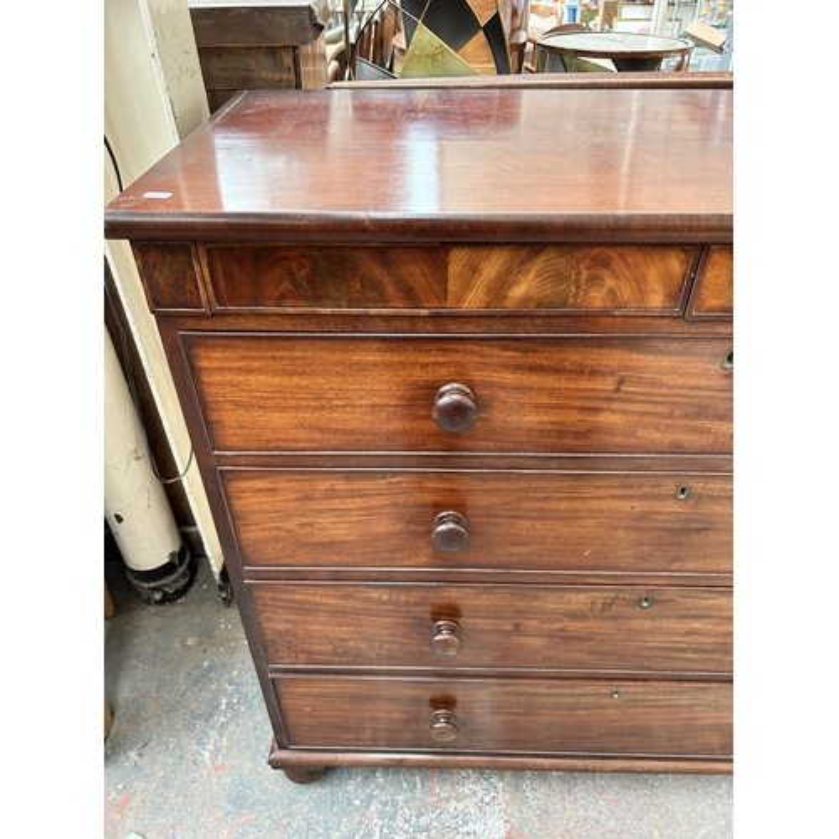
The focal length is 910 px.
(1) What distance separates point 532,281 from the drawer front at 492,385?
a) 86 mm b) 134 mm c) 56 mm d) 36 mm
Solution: b
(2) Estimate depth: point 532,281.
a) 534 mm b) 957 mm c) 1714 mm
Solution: b
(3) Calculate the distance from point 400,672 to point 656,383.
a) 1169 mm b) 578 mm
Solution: b
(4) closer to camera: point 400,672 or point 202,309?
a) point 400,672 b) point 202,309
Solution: b
